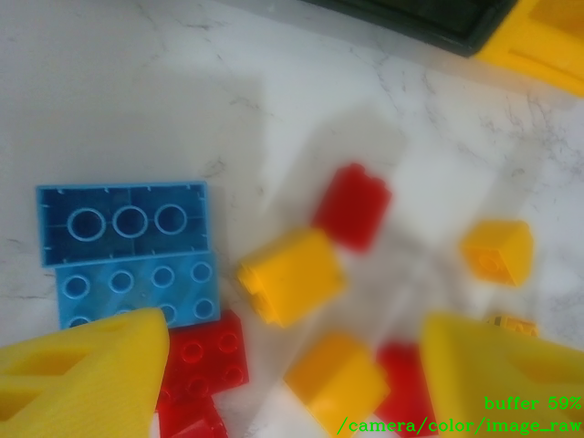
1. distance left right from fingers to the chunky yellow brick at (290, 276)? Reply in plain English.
Seen from the wrist camera, the chunky yellow brick at (290, 276) is offset from the fingertips by 0.2 cm left.
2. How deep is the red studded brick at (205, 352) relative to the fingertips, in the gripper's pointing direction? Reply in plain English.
Counting only the direction the gripper points, the red studded brick at (205, 352) is ahead of the jaw tips by 3.9 cm.
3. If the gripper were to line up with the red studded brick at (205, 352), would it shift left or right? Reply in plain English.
To center on the red studded brick at (205, 352), the arm must translate left.
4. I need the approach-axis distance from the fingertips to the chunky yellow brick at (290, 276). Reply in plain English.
Moving straight along its axis, the tool tip reaches the level of the chunky yellow brick at (290, 276) after 6.0 cm.
